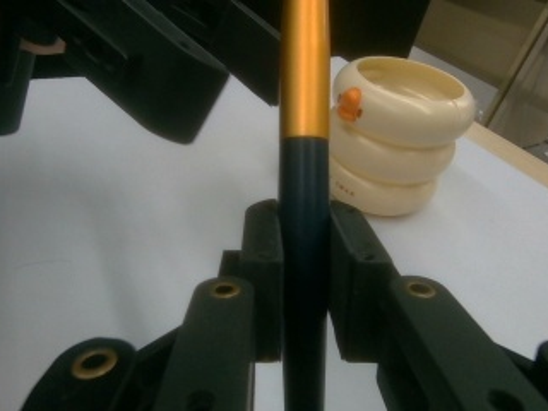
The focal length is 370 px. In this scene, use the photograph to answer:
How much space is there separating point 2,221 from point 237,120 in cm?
22.5

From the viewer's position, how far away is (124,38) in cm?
8.8

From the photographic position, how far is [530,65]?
4.327 feet

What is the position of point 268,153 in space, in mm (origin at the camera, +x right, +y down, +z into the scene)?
(-6, -49, 349)

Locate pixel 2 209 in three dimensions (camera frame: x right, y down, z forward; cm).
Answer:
(-18.9, 0.3, 25.3)

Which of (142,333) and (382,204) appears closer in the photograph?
(142,333)

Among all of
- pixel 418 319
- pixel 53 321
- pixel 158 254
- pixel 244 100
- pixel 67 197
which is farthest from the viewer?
pixel 244 100

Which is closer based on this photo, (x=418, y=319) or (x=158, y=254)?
(x=418, y=319)

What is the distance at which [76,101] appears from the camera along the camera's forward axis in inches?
14.64

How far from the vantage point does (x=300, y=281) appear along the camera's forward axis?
8.5 centimetres

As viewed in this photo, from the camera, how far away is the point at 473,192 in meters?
0.35

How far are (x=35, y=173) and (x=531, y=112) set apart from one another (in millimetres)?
1703

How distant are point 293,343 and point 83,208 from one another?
22.9 centimetres

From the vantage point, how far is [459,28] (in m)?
1.40

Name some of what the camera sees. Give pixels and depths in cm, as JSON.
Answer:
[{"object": "handle", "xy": [305, 257], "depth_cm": 8.5}, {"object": "small orange duck", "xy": [348, 105], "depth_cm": 25.4}]

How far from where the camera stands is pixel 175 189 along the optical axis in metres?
0.29

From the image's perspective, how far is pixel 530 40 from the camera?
1260 millimetres

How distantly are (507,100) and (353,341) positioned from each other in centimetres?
164.3
